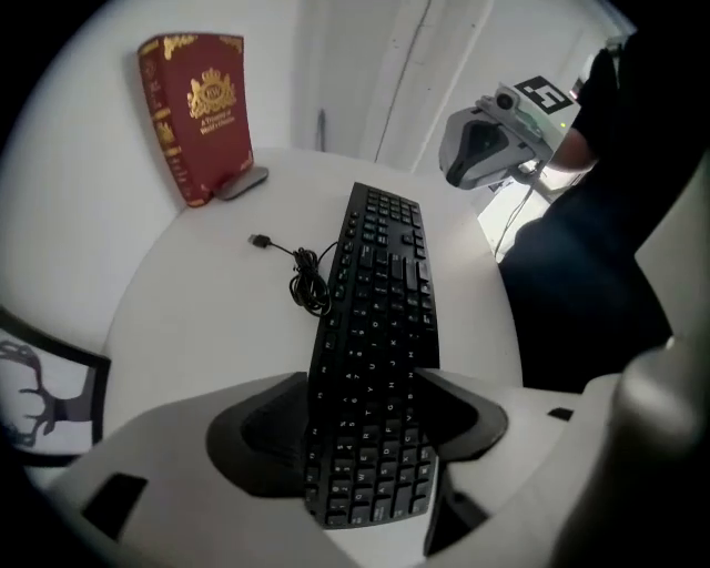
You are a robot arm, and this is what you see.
how far between the keyboard at [384, 300] and pixel [414, 150]
Give it in inches. 29.5
Can you tell me whether pixel [414, 150] or the keyboard at [384, 300] is closer to the camera? keyboard at [384, 300]
please estimate depth for pixel [290, 335]
Give it in inches. 6.1
Estimate how far from the lens pixel [359, 209] is. Give it in inches. 8.9
